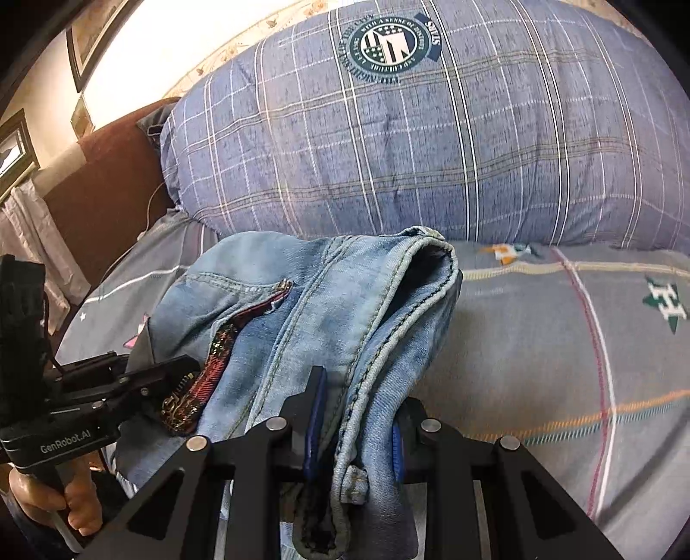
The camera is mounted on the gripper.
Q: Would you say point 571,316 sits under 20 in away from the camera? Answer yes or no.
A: yes
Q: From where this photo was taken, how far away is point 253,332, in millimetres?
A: 127 mm
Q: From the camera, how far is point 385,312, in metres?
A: 0.099 m
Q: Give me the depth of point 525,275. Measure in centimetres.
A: 26.1 cm
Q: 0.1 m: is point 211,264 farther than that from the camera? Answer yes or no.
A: yes
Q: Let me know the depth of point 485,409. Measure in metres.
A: 0.173 m
